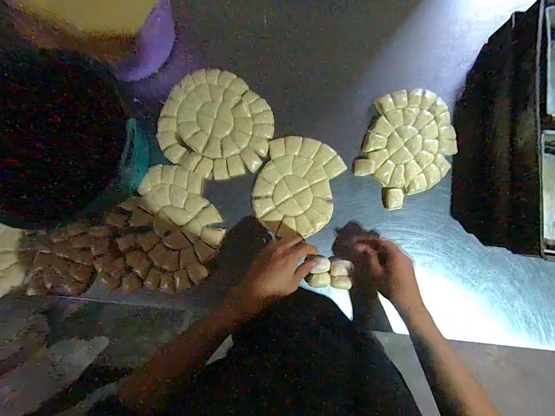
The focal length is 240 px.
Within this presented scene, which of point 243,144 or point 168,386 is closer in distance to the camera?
point 168,386

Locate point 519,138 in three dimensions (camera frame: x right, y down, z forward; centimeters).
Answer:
(44.4, -12.7, 44.1)

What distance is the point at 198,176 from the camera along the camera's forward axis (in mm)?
519

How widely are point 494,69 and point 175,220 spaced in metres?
0.72

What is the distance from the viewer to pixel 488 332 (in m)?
0.52

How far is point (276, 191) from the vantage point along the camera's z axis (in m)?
0.51

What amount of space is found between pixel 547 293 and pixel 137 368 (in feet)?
2.59

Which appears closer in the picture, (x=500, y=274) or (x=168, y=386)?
(x=168, y=386)

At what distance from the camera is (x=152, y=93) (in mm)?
523

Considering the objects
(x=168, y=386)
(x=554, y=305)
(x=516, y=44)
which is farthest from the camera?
(x=554, y=305)

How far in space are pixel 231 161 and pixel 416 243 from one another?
0.43 meters

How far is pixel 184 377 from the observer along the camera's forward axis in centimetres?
41.6

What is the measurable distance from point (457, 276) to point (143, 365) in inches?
24.77

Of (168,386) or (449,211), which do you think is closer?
(168,386)

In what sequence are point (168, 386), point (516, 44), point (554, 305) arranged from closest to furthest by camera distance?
point (168, 386) < point (516, 44) < point (554, 305)

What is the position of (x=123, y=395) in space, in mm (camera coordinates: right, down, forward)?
(-240, 292, 374)

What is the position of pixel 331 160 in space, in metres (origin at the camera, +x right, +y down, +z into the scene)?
(0.113, -0.099, 0.504)

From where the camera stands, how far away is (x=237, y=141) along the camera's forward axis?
0.52 meters

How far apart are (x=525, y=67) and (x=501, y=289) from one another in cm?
42.6

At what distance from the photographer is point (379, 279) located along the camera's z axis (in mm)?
419

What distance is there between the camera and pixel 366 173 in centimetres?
50.1

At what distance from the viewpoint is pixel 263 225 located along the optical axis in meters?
0.51

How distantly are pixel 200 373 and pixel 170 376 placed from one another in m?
0.05
